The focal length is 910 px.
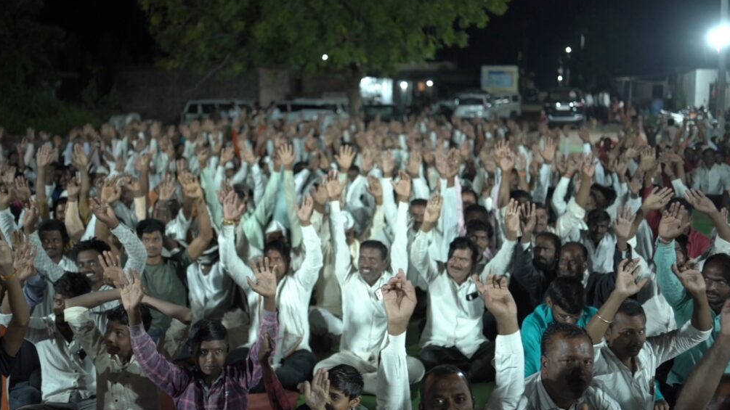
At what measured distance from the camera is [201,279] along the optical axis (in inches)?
276

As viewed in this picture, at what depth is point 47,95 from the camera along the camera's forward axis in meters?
22.6

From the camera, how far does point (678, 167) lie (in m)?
9.41

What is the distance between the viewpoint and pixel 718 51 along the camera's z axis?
16.4 m

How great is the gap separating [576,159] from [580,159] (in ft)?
0.32

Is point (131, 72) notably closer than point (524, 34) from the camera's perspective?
Yes

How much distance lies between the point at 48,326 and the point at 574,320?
9.85 ft

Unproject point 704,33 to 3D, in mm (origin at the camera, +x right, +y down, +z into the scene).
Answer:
(13843, -7025, 37176)

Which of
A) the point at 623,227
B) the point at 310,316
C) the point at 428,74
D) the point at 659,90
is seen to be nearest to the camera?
the point at 623,227

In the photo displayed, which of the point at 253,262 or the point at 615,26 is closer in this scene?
the point at 253,262

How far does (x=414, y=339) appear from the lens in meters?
7.66

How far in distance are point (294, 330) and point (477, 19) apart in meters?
18.8

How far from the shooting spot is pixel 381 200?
815 centimetres

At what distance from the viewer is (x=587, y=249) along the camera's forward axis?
7.04 metres

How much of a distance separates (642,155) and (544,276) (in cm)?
273

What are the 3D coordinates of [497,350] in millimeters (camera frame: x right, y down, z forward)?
(604, 661, 4143)

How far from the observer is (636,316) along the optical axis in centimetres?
459

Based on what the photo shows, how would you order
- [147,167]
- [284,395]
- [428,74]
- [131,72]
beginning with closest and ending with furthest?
1. [284,395]
2. [147,167]
3. [131,72]
4. [428,74]

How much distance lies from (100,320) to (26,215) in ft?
5.86

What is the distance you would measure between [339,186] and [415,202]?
128 cm

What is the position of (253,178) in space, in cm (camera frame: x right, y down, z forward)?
(-126, -30, 1029)

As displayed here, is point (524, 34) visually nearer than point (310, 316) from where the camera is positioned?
No

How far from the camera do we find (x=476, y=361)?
6.33 metres
